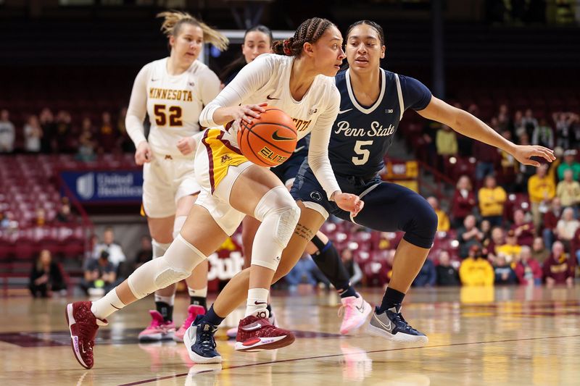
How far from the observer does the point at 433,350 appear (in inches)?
205

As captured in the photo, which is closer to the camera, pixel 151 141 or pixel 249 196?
pixel 249 196

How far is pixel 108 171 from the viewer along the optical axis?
57.1ft

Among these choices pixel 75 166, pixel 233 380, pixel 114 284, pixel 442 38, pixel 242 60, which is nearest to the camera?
pixel 233 380

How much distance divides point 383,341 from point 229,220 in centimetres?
171

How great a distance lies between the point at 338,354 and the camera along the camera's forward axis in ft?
16.8

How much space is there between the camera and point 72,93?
73.2 feet

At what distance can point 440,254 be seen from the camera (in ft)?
49.9

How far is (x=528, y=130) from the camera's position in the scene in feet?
63.7

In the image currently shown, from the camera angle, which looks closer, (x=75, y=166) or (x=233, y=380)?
(x=233, y=380)

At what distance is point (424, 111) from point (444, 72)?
18.3 m

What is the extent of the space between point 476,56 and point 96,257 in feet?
42.0

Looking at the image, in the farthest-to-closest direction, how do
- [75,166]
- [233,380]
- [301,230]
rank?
[75,166]
[301,230]
[233,380]

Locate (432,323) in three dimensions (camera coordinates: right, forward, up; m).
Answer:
(1.15, 6.99, -1.05)

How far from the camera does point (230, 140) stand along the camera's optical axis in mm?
4797

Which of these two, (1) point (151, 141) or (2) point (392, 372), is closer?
(2) point (392, 372)

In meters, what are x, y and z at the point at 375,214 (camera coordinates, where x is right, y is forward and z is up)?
(0.54, 5.50, -0.13)

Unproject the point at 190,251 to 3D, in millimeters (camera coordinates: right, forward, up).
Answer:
(-537, 4668, -317)

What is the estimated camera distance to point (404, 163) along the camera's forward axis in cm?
1820

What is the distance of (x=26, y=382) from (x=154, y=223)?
2.47 m

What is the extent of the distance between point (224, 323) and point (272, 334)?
3311mm

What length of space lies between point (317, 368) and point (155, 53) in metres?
17.9

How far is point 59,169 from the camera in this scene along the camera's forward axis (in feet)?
56.7
